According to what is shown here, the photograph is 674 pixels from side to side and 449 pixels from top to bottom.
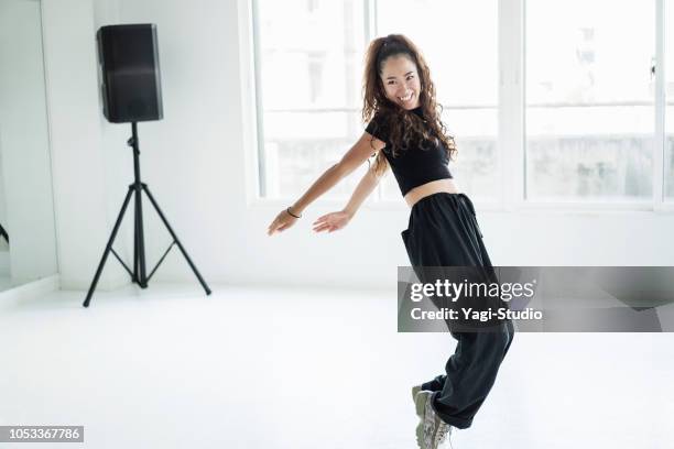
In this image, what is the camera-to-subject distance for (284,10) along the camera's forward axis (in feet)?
19.1

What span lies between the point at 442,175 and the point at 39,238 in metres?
3.78

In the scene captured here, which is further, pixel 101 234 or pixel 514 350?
pixel 101 234

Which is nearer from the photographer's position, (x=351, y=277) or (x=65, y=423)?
(x=65, y=423)

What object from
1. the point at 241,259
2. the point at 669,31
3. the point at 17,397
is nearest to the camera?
the point at 17,397

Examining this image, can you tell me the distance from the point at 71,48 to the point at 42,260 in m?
1.40

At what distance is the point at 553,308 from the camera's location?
510cm

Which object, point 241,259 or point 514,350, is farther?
point 241,259

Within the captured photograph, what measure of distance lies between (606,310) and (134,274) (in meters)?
3.04

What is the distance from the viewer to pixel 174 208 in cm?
608

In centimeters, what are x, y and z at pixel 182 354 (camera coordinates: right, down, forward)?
(-76, 64, 441)

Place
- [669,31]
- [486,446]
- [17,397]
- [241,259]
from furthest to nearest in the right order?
[241,259]
[669,31]
[17,397]
[486,446]

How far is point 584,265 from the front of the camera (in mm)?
5328

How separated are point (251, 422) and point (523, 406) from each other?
1067 millimetres

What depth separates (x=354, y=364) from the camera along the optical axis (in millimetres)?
4160

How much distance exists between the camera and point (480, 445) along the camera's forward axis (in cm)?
314

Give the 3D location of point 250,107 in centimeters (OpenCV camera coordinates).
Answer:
(-57, -77, 590)

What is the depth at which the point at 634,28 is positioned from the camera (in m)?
5.18

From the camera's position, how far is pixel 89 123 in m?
5.80

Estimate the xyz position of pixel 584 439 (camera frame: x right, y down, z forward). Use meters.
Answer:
(0.87, 0.76, 3.16)

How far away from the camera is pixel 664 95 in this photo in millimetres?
5082

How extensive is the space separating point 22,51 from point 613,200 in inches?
149

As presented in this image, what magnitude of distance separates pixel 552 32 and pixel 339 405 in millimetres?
2836
